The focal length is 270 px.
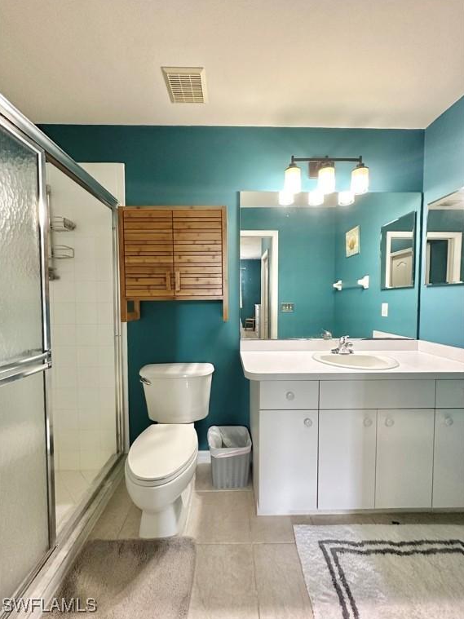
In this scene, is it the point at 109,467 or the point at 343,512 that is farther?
the point at 109,467

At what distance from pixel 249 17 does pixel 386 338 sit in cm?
192

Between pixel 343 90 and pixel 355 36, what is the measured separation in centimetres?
31

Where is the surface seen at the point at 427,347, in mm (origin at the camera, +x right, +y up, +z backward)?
(1323, -256, -1802)

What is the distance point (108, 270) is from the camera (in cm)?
187

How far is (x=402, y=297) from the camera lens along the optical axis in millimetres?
1858

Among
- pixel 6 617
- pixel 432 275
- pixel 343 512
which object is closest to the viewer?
pixel 6 617

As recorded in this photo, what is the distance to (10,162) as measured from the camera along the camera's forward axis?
1021mm

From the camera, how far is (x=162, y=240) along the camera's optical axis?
1.71 metres

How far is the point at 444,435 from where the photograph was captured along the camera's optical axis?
1401mm

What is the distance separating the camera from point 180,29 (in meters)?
1.18

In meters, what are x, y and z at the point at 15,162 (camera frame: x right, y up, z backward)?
(-0.85, 0.57, -1.04)

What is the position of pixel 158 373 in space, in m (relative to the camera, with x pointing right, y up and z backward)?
(-0.46, -0.40, -1.66)

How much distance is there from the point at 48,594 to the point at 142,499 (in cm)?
44

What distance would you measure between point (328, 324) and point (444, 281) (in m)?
0.74

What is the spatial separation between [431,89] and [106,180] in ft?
6.70

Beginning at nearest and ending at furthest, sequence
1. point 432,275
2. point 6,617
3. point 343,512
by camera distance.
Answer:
1. point 6,617
2. point 343,512
3. point 432,275

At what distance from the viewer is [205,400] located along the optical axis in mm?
1722

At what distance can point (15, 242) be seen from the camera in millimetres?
1051

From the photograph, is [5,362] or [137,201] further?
[137,201]

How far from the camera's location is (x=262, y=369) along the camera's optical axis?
1.40 m

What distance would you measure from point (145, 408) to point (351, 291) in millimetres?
1678
